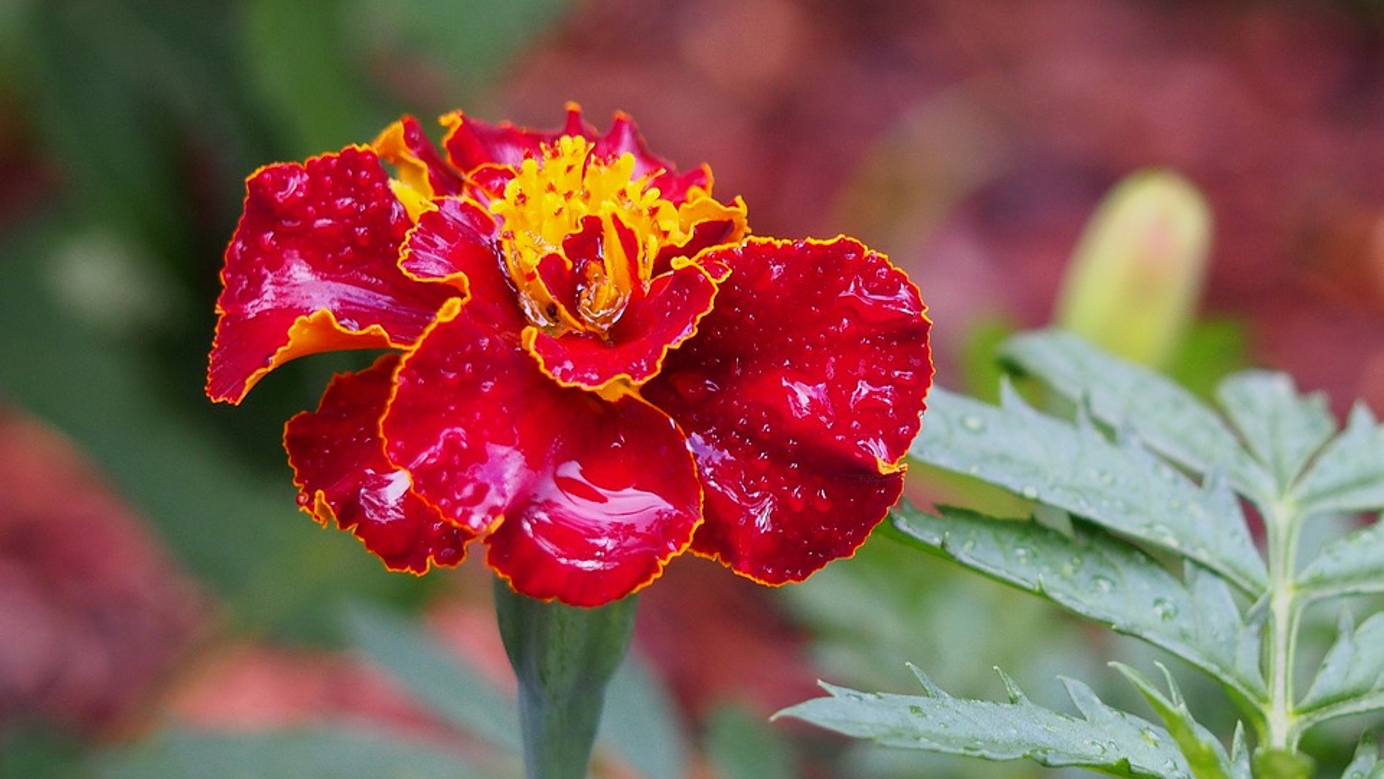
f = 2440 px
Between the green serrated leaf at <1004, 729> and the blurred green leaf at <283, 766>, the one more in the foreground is the green serrated leaf.
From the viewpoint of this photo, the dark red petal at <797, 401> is 5.7 inches away.
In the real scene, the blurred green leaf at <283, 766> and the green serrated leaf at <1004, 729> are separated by 4.0 inches, point to point.
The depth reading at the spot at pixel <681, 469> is 5.6 inches.
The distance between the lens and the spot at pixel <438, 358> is 5.5 inches.
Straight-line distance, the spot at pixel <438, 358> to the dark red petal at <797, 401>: 0.8 inches.
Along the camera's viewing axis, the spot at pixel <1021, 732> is 5.6 inches out.
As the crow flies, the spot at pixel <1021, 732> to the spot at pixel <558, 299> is 1.5 inches.
